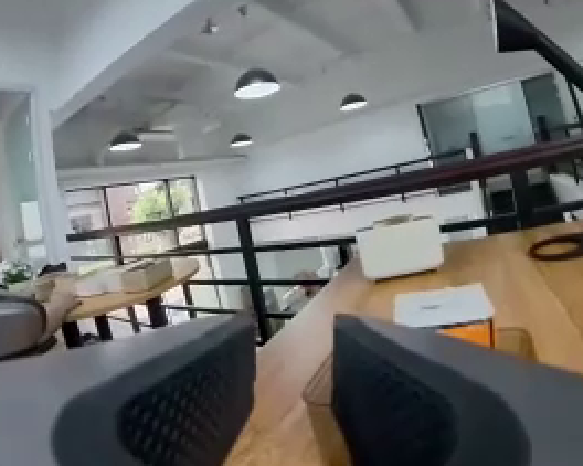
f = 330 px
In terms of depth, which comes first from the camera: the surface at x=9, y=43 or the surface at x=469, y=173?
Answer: the surface at x=469, y=173
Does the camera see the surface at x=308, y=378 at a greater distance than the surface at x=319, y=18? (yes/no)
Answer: no
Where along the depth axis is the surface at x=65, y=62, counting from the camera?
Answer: around 2.41 meters
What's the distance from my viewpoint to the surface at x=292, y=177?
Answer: around 6.36 meters
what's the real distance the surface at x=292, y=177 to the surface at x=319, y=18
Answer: around 2.96 meters
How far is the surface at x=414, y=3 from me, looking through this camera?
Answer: around 4.26 meters
